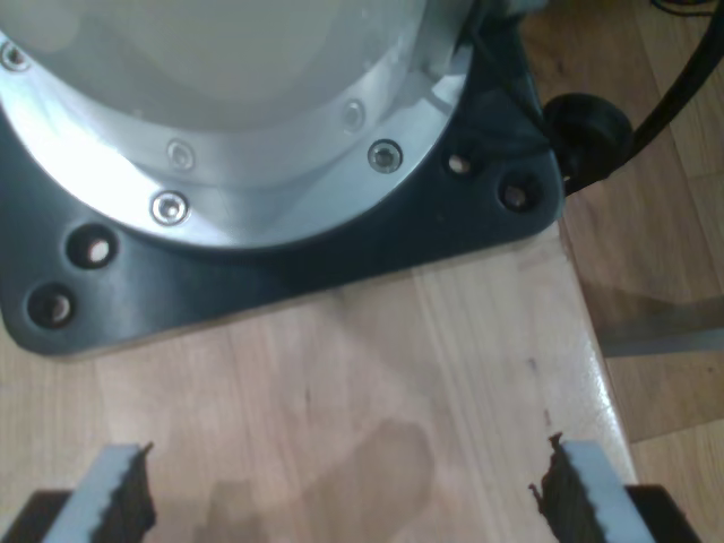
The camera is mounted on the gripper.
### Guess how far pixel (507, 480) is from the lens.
18.0 cm

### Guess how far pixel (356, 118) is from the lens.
11.5 cm

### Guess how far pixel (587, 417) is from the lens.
18.3 cm

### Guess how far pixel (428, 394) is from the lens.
18.1 cm

